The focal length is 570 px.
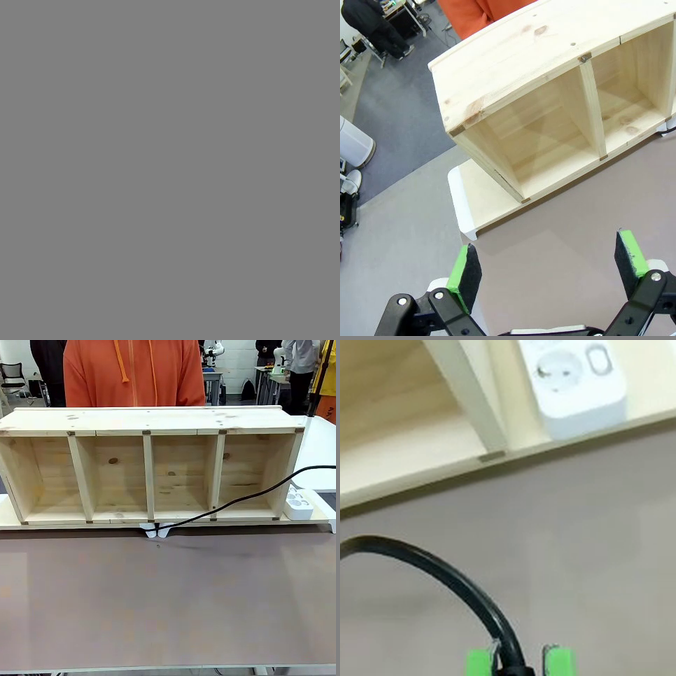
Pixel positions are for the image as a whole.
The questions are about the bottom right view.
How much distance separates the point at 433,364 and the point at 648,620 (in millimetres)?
284

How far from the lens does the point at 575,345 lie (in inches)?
17.15

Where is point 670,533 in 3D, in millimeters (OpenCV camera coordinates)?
(138, 21, 468)

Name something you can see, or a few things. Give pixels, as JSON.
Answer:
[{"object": "cable", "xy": [415, 562]}]

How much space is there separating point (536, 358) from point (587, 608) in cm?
20.9

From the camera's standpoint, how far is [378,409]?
0.47 m

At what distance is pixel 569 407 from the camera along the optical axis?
1.378 feet

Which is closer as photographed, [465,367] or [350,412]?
[465,367]

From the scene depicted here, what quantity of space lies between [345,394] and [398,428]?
0.07 m

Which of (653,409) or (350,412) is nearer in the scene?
(653,409)

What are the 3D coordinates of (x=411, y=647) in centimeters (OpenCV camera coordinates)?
(-8.5, 12.2, 48.2)

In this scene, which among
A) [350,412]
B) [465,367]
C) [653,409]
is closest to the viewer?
[465,367]

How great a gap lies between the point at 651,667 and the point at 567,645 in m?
0.07

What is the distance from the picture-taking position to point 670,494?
47.8 centimetres

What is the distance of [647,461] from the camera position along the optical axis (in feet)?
1.61

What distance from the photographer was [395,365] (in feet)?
1.59

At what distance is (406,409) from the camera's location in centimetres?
47.0

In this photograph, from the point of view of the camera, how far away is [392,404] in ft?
1.55
